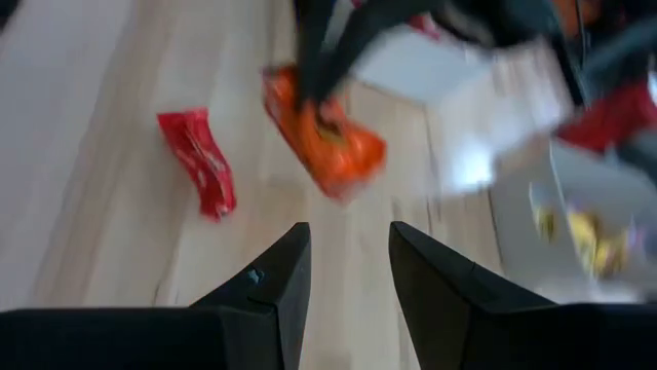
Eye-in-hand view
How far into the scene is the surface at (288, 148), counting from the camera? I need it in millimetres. Maybe 292 millimetres.
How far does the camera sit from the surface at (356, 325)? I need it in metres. Maybe 0.258 metres.
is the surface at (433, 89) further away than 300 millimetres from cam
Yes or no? Yes.
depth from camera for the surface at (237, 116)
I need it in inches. It's about 11.1 inches away.
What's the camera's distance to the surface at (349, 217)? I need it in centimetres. Roughly 29.3 centimetres from the viewpoint.
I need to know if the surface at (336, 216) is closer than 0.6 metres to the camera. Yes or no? Yes.
